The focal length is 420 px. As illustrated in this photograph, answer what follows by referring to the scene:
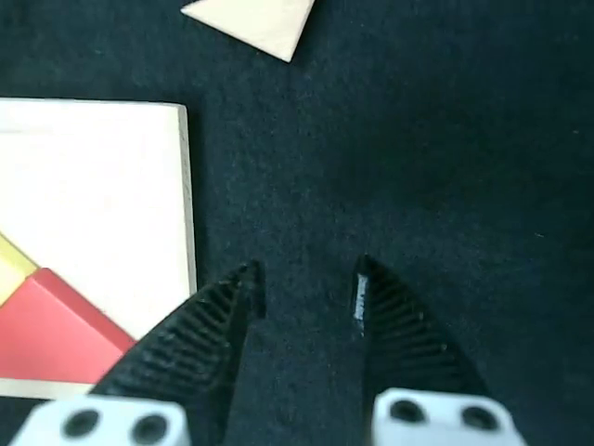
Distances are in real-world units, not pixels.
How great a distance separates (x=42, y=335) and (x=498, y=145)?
7.17 inches

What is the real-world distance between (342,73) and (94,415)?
11.4 centimetres

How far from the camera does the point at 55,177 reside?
15.2cm

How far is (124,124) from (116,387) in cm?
9.2

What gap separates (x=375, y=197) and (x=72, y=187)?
10.9 cm

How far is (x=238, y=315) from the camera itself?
108 mm

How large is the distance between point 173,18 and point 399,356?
0.119 meters

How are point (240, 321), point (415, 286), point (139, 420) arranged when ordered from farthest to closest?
point (415, 286) → point (240, 321) → point (139, 420)

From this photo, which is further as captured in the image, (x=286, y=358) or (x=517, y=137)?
(x=286, y=358)

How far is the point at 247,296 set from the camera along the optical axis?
116 mm

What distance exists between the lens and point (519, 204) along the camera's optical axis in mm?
146

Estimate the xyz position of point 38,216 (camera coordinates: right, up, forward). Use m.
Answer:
(-0.094, 0.000, 0.158)

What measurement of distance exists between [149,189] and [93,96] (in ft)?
0.118

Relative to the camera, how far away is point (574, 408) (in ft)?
0.564

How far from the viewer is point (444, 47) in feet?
0.431

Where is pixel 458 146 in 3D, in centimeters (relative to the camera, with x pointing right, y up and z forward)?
(5.5, 2.3, 14.1)

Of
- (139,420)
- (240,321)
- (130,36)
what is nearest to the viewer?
(139,420)

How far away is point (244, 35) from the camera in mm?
129

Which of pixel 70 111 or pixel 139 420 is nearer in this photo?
pixel 139 420

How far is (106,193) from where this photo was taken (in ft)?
0.504

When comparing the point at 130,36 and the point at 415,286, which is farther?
the point at 415,286

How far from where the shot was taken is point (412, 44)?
0.432 ft

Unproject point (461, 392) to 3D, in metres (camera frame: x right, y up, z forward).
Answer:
(0.033, -0.034, 0.082)
